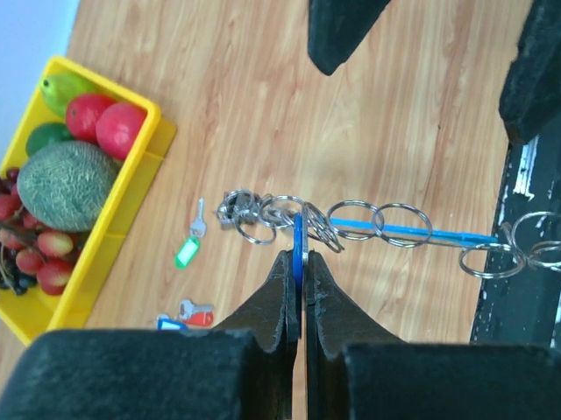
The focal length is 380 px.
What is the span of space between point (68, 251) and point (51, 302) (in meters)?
0.135

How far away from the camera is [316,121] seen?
45.5 centimetres

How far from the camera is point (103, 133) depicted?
50.3 centimetres

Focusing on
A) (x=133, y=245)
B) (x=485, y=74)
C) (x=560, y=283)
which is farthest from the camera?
(x=133, y=245)

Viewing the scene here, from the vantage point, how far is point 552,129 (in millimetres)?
343

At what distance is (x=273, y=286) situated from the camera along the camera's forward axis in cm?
10.6

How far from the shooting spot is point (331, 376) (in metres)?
0.046

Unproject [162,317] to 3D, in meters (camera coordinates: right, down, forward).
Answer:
(-0.156, 0.142, 0.511)

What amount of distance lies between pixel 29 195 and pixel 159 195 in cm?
15.0

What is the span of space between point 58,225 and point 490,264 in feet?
1.654

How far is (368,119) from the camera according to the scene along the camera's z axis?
0.426 meters

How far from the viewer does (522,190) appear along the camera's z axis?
349 millimetres

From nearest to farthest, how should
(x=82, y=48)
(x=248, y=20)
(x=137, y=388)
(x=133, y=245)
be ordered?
1. (x=137, y=388)
2. (x=248, y=20)
3. (x=133, y=245)
4. (x=82, y=48)

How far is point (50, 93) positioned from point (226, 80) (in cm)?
24.4

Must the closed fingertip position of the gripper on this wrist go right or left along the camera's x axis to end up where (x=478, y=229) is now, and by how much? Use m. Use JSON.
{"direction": "right", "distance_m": 0.188}

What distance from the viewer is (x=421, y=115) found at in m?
0.401

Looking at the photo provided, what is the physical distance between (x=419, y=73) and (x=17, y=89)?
0.632 m

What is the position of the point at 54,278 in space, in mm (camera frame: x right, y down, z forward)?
(-299, 92, 519)

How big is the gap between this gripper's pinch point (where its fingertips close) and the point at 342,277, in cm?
27.8

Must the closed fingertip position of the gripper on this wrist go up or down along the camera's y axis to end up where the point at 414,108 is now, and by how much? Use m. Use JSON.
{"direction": "up", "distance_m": 0.130}

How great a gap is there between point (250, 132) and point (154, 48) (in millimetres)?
231

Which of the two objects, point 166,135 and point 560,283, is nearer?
point 560,283

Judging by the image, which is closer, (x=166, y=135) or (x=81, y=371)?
(x=81, y=371)

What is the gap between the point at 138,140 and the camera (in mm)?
487

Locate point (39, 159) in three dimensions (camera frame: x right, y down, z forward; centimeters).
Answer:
(-29.2, -6.1, 47.7)

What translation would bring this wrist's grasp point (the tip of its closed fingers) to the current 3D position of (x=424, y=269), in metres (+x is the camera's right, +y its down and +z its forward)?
(0.140, 0.043, 0.230)

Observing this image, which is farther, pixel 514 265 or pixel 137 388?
pixel 514 265
